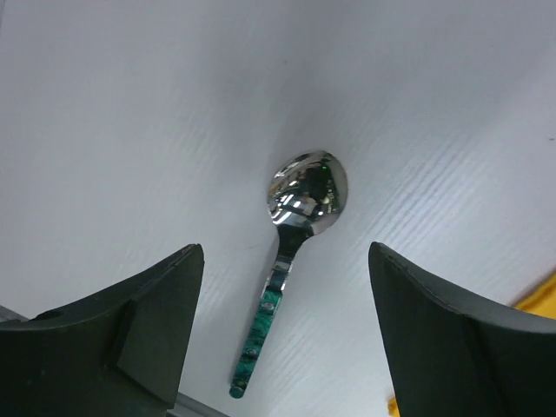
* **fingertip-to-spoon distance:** 3.4 cm
